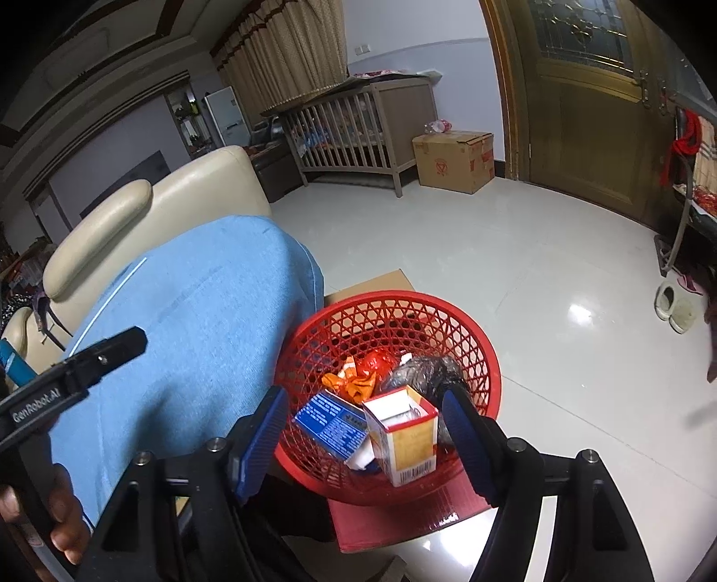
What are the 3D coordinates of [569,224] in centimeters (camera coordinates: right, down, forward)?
(120.1, -52.0, 120.7)

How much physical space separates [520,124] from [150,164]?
4860 millimetres

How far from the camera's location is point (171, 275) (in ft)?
1.504

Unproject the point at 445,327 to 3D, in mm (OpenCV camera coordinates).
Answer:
(102, 16, 330)

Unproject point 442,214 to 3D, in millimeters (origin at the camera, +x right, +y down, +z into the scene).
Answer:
(481, -601, 1528)

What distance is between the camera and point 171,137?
2.942 meters

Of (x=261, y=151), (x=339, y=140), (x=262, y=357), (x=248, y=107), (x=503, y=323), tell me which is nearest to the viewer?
(x=262, y=357)

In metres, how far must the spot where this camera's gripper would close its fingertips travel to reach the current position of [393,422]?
0.095

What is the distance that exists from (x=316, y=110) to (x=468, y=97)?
1159 millimetres

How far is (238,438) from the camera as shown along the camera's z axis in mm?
79

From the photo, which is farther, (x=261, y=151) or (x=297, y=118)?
(x=261, y=151)

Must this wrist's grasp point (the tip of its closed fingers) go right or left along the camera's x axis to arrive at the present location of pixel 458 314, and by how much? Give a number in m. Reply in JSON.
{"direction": "right", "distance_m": 0.103}

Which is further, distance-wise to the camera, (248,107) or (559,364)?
(248,107)

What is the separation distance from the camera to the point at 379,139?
5.153ft

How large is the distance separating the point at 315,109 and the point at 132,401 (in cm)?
221.7

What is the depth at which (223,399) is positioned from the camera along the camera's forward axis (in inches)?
8.75

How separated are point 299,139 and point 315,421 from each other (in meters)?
2.516

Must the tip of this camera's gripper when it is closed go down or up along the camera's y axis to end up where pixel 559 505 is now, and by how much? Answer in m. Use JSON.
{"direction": "down", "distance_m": 0.024}

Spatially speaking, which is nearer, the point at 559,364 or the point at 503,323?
the point at 559,364

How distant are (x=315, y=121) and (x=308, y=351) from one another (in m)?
2.179

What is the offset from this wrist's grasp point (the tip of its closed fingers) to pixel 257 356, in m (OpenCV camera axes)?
(-0.101, 0.003, 0.118)

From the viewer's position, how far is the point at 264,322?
276 mm

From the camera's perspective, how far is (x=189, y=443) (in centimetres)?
19.6

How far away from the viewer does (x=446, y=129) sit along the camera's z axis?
1653mm

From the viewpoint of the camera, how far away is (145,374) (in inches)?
10.77

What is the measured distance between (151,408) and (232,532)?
0.943 feet

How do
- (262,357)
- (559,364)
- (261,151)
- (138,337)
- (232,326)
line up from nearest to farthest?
(138,337) < (262,357) < (232,326) < (559,364) < (261,151)
